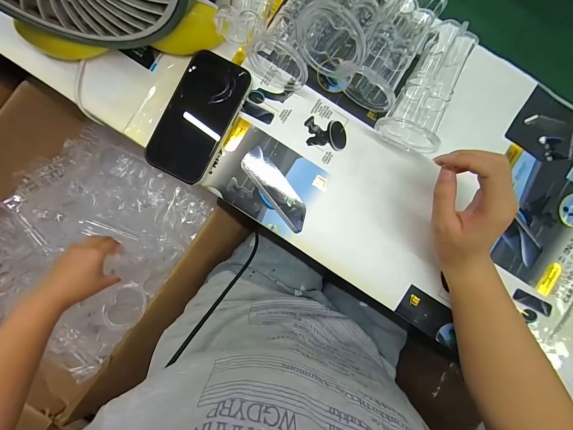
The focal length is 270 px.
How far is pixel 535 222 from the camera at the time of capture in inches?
13.12

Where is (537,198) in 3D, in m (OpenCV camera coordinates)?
(0.314, -0.020, 0.333)

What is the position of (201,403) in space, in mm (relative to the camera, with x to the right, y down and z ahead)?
(-68, 152, 214)

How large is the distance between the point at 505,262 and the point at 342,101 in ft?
0.94

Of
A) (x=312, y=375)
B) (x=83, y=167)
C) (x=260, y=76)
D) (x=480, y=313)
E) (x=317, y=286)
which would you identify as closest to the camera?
(x=312, y=375)

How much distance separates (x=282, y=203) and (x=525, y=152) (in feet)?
1.03

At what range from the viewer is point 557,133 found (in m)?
0.34

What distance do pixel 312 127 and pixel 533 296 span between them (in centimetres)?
34.7

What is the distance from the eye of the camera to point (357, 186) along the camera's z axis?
0.33 meters

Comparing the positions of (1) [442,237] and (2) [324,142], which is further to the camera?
(2) [324,142]

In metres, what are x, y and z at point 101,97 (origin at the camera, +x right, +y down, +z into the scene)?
(-0.226, -0.143, 0.325)

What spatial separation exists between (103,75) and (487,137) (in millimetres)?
486

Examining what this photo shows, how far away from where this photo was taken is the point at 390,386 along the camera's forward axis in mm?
324

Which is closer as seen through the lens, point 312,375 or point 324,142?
point 312,375

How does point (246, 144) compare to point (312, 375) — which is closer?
point (312, 375)

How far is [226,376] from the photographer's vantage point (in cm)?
23.6

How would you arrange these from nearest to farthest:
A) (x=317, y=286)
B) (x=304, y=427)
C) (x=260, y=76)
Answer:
(x=304, y=427) < (x=260, y=76) < (x=317, y=286)

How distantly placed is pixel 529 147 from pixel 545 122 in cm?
3.4

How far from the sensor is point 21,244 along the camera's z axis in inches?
21.74

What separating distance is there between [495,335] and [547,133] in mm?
261

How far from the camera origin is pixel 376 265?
0.33 metres

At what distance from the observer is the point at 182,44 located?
1.026 feet

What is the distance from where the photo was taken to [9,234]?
53.3 cm
